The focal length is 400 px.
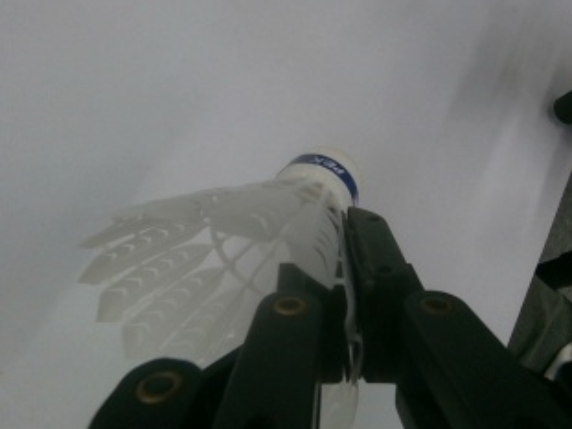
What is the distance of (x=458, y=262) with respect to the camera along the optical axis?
263 millimetres

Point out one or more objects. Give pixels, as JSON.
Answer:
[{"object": "white feather shuttlecock", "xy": [225, 236]}]

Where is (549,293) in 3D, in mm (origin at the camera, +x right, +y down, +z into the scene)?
(280, 84, 411)

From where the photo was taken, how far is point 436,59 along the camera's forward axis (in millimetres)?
293

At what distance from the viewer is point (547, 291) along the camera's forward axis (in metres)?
0.411

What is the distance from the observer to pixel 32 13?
0.216 metres

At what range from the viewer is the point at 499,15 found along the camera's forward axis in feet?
1.050

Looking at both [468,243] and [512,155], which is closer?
[468,243]

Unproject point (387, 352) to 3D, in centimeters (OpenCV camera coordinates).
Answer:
(2.0, 2.7, 7.7)

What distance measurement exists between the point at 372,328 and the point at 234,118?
0.186 metres

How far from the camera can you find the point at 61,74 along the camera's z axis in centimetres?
21.4

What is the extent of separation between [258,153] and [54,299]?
12.9cm

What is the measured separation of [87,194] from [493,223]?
25.9cm

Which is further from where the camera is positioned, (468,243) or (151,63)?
(468,243)

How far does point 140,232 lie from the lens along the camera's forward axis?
20.6 centimetres

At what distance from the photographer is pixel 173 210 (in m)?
0.211

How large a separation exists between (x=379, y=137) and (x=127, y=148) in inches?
6.14

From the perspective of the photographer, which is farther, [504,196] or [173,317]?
[504,196]
